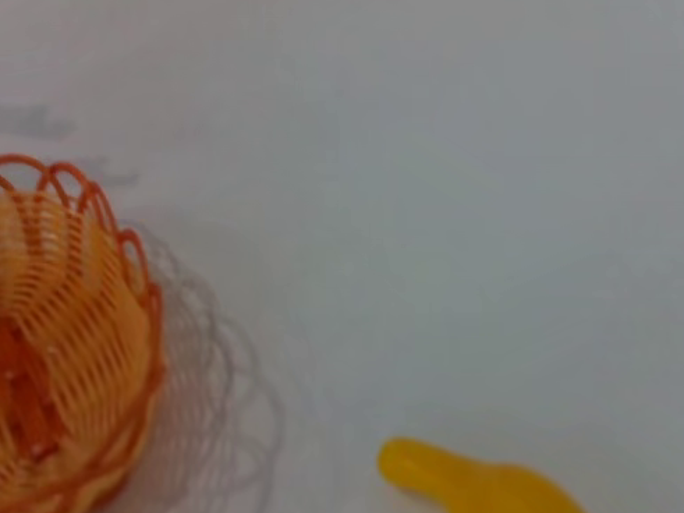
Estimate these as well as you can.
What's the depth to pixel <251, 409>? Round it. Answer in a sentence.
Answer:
From the viewpoint of this photo, pixel <251, 409> is 0.28 meters away.
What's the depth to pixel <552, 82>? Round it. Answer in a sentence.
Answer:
From the viewpoint of this photo, pixel <552, 82> is 0.36 meters away.
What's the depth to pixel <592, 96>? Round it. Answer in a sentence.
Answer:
From the viewpoint of this photo, pixel <592, 96> is 0.34 meters away.
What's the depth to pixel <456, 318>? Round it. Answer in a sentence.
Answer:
From the viewpoint of this photo, pixel <456, 318> is 0.28 meters away.
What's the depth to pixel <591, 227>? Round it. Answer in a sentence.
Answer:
From the viewpoint of this photo, pixel <591, 227> is 0.29 meters away.
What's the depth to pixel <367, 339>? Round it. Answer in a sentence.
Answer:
From the viewpoint of this photo, pixel <367, 339> is 0.28 meters away.
